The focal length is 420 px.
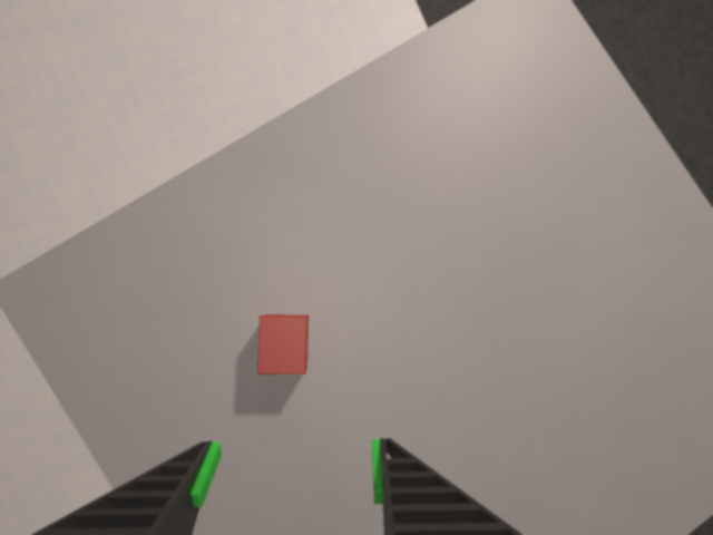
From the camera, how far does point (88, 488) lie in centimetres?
24.7

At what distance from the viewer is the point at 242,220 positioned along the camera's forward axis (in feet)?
0.869

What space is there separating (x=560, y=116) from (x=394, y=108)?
0.113 metres

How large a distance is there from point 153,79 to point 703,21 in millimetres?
1315

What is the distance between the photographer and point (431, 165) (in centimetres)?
27.7

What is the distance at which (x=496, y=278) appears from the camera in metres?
0.274

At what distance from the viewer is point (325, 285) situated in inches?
10.45

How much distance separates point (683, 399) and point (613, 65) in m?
0.229

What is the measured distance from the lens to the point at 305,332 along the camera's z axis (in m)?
0.234

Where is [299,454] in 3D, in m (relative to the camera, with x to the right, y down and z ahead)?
(-0.035, 0.113, 0.256)

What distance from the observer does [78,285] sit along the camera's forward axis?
0.836ft

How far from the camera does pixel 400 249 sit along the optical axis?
0.271 metres

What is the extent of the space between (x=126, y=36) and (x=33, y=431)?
0.812 ft

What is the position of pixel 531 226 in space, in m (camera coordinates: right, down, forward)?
(0.115, -0.027, 0.278)

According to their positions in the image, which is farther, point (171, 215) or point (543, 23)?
point (543, 23)

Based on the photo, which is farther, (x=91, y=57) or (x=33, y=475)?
(x=91, y=57)

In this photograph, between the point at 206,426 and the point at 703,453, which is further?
the point at 703,453
